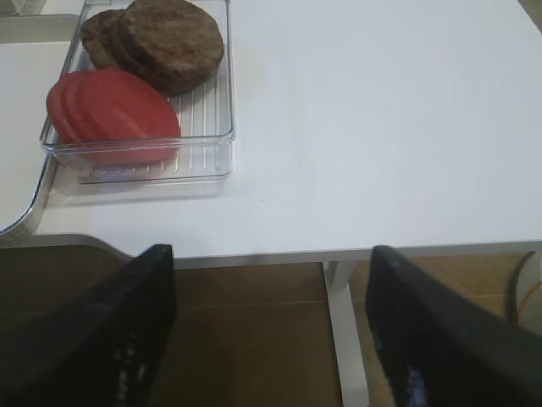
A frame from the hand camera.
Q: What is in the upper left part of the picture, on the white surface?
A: It is a clear container with brown, round, patty-like items and a red, rounded item in it.
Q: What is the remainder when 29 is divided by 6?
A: The remainder is 5, since 6 times 4 is 24.
Q: Camera distance of the box at (212, 136)? Answer in cm.
A: 31.2 centimetres
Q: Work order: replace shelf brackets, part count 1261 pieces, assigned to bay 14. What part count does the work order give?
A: 1261 pieces
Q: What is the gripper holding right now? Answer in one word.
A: Nothing
Q: From the camera's viewpoint, is the point at (110, 142) closer in than the point at (437, 19)?
A: yes
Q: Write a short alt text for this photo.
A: A robot gripper's view of a white tabletop with a clear bin of red and brown items on it.
Q: Checking: how far is the point at (188, 327) from my camera right now? Answer in cm.
A: 104.5 centimetres
